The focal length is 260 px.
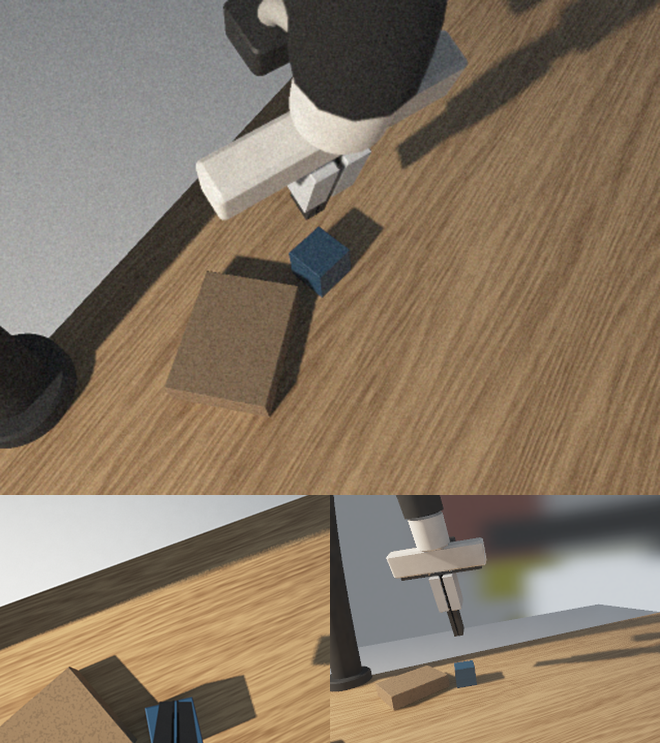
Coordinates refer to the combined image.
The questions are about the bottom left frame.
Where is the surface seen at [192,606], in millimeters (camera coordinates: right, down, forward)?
(28, -13, 262)

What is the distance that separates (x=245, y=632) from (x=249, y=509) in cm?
138.9

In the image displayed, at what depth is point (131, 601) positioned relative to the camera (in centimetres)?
26.3

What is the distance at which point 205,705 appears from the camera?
0.232 metres

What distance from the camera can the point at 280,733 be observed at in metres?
0.225

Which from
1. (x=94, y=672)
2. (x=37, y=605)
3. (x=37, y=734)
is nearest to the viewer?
(x=37, y=734)

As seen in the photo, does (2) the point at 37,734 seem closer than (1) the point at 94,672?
Yes

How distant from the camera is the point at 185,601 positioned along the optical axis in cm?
26.4

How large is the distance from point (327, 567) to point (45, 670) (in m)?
0.307

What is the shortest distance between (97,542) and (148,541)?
26.7cm

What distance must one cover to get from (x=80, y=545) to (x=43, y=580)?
257 millimetres

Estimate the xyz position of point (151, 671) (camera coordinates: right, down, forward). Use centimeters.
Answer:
(-1.2, 4.9, 24.1)

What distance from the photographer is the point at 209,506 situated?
1.435 m

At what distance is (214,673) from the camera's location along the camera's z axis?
0.241 metres

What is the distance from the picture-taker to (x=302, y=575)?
27.5cm

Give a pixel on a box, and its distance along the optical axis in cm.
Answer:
[55,733], 20.1 cm

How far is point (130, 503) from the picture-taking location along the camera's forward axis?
4.704 feet
